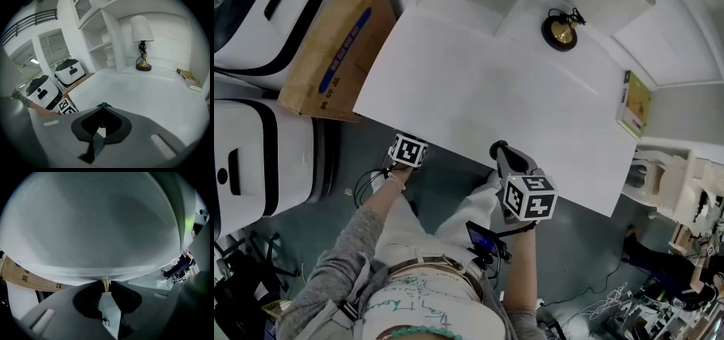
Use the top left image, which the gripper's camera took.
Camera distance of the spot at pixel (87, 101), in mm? Roughly 246 mm.
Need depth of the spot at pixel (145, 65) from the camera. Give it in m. About 0.301 m from the camera.
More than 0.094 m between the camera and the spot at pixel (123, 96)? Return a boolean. true
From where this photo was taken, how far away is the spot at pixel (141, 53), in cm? The spot at pixel (141, 53) sits about 30.1 cm away.
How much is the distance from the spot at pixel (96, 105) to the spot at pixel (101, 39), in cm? roughly 70.4 cm
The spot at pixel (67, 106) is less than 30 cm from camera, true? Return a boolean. true
